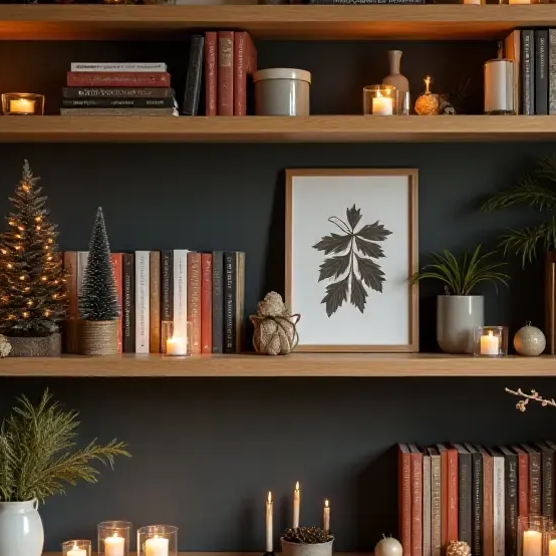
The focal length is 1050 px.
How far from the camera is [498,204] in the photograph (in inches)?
121

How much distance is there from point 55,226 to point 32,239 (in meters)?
0.20

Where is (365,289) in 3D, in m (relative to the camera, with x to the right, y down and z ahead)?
(0.26, 0.03, 3.10)

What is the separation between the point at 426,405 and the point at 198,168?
3.26 feet

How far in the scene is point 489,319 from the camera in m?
3.11

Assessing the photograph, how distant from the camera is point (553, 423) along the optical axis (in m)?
3.11

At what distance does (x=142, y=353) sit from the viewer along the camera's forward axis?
305 centimetres

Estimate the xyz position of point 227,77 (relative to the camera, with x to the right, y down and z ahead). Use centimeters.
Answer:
(-14, -55, 294)

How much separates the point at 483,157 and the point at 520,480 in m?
0.96

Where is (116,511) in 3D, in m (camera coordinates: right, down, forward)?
(-0.48, 0.70, 3.18)

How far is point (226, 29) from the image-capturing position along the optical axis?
299 cm

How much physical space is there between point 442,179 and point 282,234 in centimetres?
51

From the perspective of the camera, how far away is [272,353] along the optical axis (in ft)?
9.74

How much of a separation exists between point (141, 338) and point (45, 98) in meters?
0.79

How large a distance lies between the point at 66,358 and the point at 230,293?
0.50 meters

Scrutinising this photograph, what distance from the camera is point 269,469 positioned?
10.4ft

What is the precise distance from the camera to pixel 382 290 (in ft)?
10.2

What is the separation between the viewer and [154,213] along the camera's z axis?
320 cm
